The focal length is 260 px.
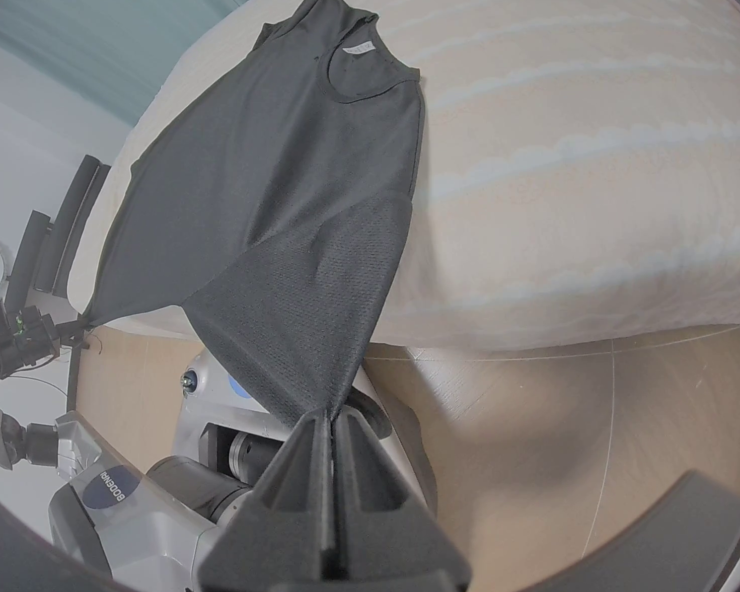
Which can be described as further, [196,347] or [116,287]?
[196,347]

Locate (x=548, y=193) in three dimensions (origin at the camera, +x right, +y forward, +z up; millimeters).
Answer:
(101, 126, 54)

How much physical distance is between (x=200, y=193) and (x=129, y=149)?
2.624ft

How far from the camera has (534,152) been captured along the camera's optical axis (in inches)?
5.15

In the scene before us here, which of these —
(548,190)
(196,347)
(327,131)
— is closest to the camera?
(548,190)

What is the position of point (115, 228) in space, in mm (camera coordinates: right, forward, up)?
(-503, 355, 128)

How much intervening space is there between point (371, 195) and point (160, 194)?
362 mm

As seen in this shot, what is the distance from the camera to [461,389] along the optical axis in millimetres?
489

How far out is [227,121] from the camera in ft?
0.87

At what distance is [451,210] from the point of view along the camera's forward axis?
147mm

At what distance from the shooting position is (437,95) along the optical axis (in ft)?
0.55

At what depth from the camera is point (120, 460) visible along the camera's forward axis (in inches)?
7.76

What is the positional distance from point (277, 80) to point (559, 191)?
0.32 m

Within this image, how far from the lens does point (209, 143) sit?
0.897 ft

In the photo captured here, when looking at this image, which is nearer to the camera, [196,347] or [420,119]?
[420,119]

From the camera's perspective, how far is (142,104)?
1324 millimetres

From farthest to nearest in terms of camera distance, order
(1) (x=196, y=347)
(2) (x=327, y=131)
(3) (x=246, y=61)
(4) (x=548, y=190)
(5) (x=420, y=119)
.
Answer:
(1) (x=196, y=347), (3) (x=246, y=61), (2) (x=327, y=131), (5) (x=420, y=119), (4) (x=548, y=190)

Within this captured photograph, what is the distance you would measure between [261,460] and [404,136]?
19.88 inches

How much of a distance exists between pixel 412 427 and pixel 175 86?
1206mm

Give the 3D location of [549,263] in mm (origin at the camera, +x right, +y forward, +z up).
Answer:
(99, 131, 16)

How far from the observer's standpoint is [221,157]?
25.2cm

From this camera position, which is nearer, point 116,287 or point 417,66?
point 417,66

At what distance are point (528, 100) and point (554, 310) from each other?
13.9 centimetres
